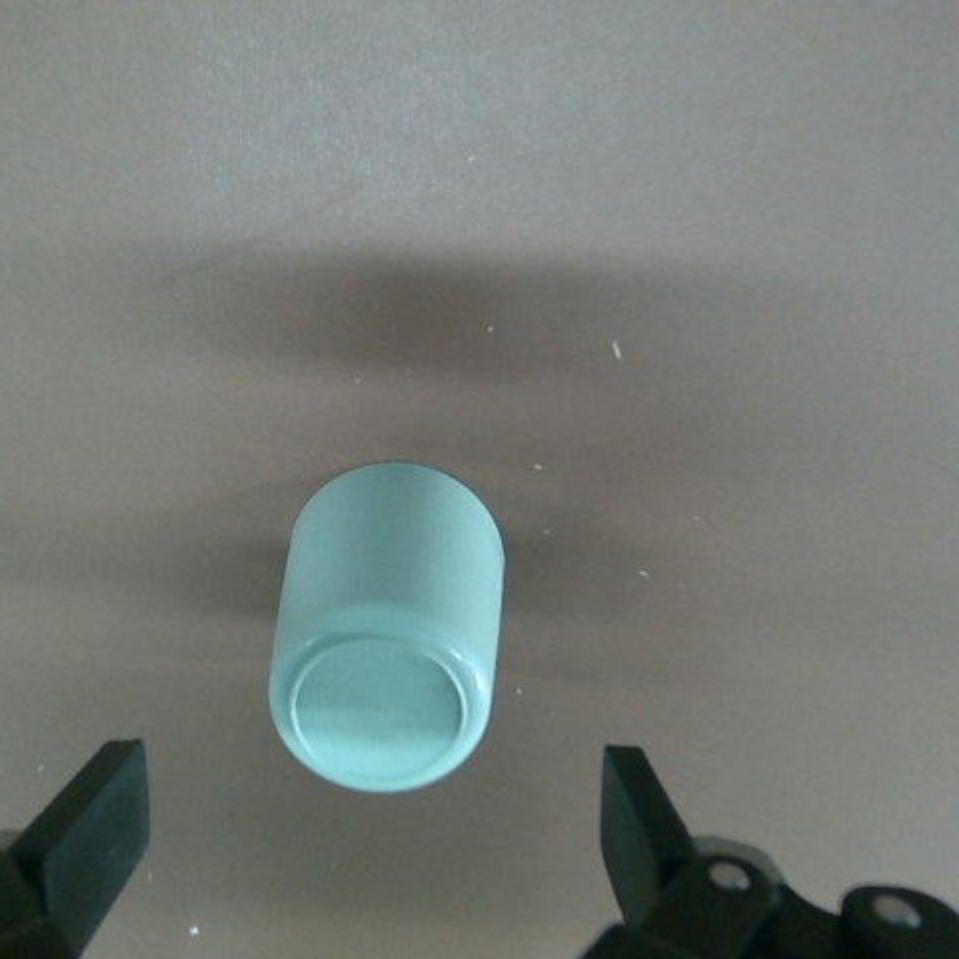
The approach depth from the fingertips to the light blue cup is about 2.2 cm.
